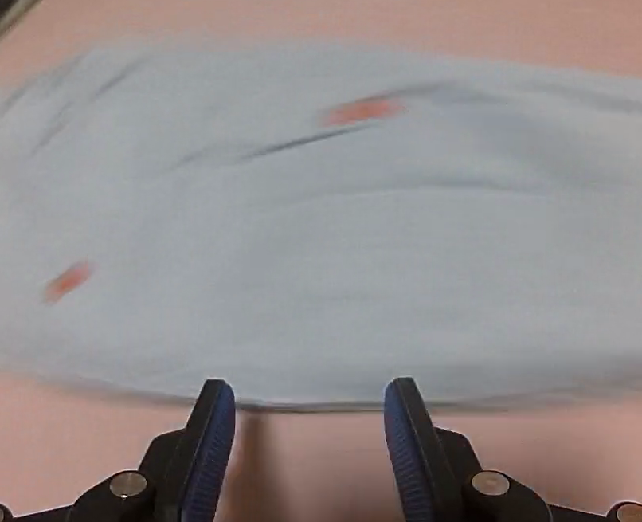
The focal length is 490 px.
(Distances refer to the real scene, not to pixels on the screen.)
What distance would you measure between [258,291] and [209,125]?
0.420 feet

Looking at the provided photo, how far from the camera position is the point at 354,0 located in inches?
13.94

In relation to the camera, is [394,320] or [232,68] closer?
[394,320]

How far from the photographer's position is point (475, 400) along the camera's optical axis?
150mm

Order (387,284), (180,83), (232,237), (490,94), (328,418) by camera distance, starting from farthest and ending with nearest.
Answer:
(180,83) > (490,94) > (232,237) > (387,284) > (328,418)

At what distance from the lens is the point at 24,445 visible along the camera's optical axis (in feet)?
0.543

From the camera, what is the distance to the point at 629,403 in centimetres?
13.7

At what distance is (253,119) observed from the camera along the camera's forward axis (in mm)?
269

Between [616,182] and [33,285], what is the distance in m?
0.284

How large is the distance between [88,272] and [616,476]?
0.770 feet

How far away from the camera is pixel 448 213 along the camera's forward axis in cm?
19.8

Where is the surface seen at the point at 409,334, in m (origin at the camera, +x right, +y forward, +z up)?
(0.031, 0.168, -0.025)

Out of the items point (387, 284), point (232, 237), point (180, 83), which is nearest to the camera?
point (387, 284)

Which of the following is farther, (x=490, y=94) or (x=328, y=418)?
(x=490, y=94)

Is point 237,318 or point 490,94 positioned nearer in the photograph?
point 237,318

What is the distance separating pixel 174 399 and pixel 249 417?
0.031 m

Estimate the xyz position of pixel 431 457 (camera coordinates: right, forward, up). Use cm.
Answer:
(2.1, 8.5, -3.6)

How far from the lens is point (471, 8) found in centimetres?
31.4

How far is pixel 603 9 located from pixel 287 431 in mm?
359

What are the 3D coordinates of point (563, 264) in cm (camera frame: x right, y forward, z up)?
(9.2, 17.1, -0.1)

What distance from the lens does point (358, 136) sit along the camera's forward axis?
24.1 cm

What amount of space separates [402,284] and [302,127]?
0.116 m

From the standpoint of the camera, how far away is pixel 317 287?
0.188 m
